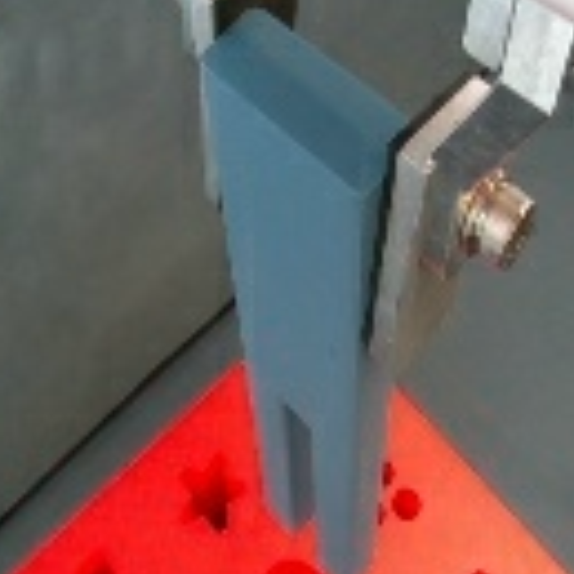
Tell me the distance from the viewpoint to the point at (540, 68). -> Roughly 10.5 centimetres from the viewpoint.
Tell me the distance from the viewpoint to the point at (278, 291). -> Roughly 15.6 centimetres from the viewpoint.
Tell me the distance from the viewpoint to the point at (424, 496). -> Roughly 37.0 centimetres from the viewpoint.
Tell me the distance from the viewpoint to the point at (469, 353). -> Roughly 47.8 centimetres from the viewpoint.
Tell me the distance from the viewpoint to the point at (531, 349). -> Roughly 47.9 centimetres from the viewpoint.
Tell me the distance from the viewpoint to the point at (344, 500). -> Roughly 18.5 centimetres from the viewpoint.
